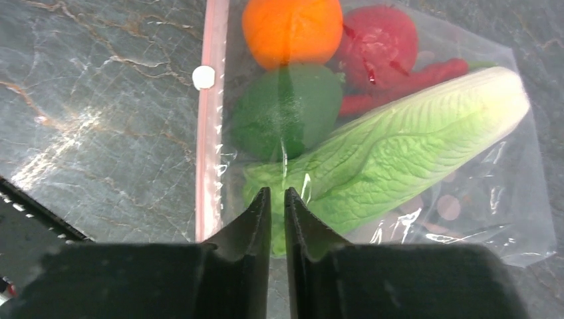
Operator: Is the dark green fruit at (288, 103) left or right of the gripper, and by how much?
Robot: 0.7 centimeters right
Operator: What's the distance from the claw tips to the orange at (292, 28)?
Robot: roughly 11.7 centimeters
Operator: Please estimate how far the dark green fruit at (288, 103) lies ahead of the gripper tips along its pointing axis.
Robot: roughly 7.0 centimeters
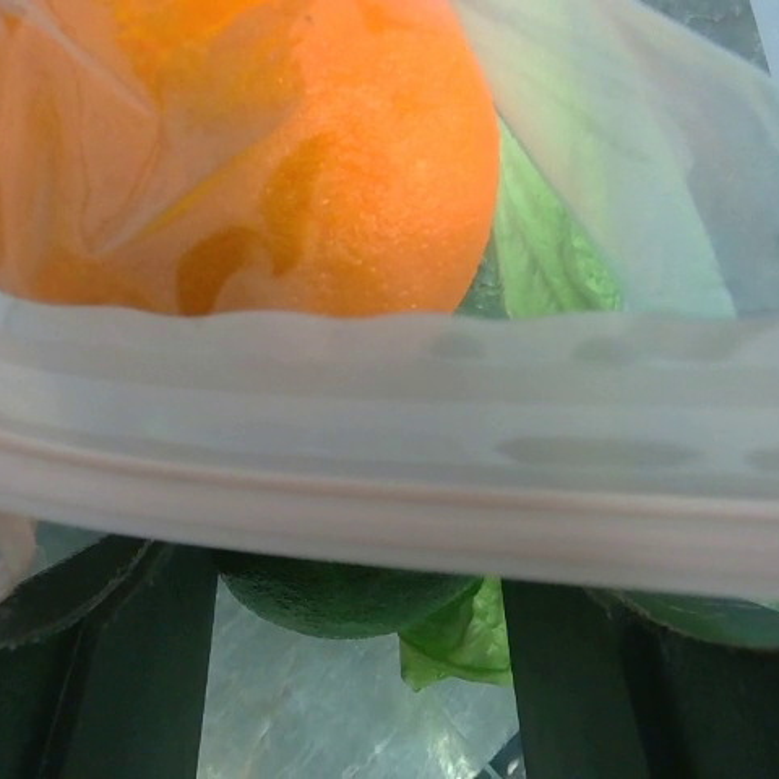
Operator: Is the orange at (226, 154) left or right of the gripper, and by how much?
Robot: 2.2 centimeters left
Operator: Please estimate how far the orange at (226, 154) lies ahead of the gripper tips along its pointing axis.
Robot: roughly 2.3 centimeters
